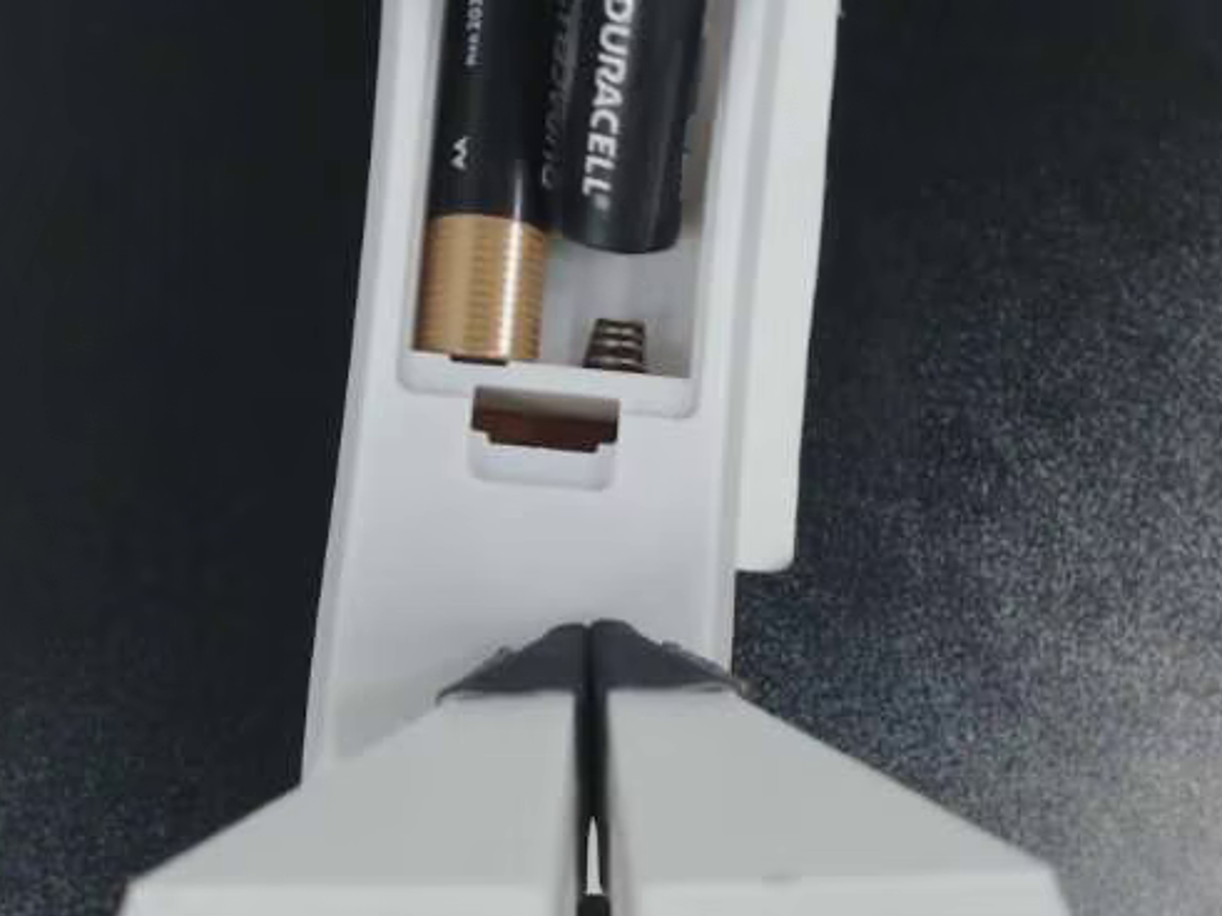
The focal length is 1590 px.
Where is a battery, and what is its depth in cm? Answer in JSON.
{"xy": [638, 48], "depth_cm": 14.8}
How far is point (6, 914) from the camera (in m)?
0.186
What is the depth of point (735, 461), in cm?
16.6
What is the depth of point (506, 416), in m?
0.166
